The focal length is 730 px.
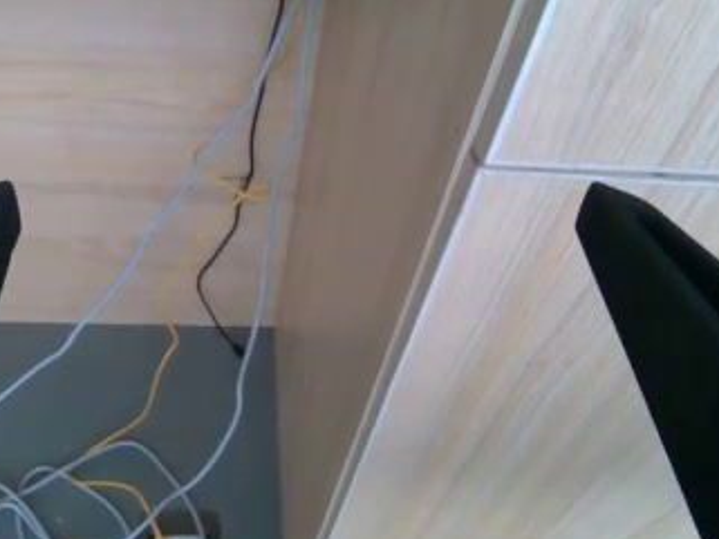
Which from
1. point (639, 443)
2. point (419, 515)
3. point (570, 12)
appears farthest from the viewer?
point (419, 515)

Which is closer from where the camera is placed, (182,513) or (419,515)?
(419,515)

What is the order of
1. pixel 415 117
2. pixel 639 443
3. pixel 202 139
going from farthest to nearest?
1. pixel 202 139
2. pixel 639 443
3. pixel 415 117

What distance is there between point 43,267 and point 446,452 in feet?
2.53

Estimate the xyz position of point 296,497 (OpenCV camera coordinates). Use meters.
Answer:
(-0.078, 0.278, 0.938)

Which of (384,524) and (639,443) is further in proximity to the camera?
(384,524)

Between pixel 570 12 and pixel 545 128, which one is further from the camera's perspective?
pixel 545 128

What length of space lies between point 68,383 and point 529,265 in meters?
0.92

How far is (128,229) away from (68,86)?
9.96 inches

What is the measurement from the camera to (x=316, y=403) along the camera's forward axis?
2.591ft

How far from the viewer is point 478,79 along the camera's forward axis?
1.168 feet

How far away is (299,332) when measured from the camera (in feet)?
3.12

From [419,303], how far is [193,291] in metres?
0.80

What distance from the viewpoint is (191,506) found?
1.07 meters

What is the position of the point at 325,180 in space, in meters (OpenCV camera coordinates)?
(-0.036, -0.091, 0.784)

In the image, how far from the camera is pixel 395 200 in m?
0.50

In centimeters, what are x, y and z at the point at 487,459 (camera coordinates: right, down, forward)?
(9.4, 14.4, 60.6)

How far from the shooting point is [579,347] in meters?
0.50

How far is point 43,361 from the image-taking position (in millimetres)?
1168

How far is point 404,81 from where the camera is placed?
1.621 feet

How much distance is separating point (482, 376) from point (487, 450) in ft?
0.35

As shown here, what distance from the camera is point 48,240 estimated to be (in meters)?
1.08

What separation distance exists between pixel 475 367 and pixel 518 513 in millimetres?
240
